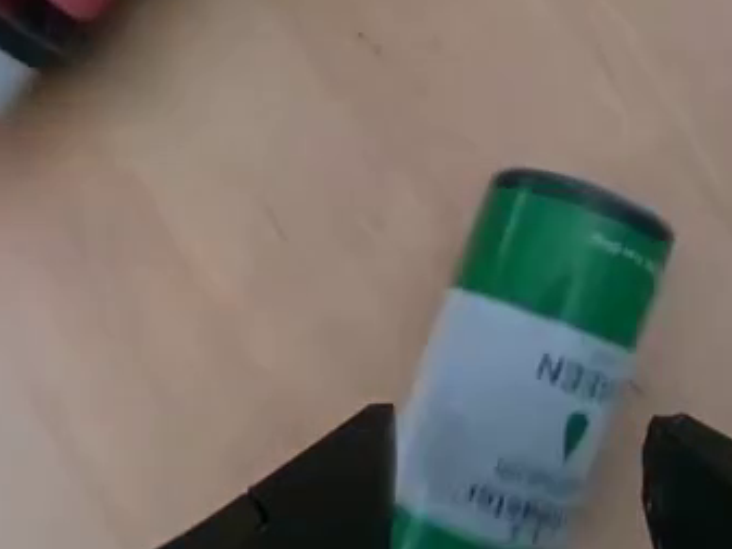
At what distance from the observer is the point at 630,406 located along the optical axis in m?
0.139

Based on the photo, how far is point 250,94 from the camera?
0.162 meters

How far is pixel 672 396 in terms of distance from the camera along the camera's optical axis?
13.7 cm

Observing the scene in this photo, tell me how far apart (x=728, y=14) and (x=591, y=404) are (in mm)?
92

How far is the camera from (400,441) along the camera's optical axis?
0.389ft

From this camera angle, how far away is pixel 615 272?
0.357 feet

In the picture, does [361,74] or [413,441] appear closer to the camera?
[413,441]

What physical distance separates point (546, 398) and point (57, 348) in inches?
4.44

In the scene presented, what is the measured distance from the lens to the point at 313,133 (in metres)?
0.159

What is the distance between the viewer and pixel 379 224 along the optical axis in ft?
0.504

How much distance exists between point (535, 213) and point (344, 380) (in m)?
0.061

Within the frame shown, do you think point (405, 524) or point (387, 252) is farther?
point (387, 252)

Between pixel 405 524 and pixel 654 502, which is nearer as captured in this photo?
pixel 654 502

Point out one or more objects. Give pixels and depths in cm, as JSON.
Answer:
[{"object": "small green bottle", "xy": [528, 439], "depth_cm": 10.9}]

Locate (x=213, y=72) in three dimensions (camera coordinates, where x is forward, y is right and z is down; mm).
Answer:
(165, -33, -45)

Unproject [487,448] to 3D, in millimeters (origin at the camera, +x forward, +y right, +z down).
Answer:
(109, 20, 28)

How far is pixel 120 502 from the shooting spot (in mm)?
160

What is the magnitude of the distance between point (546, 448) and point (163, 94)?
11.5 cm
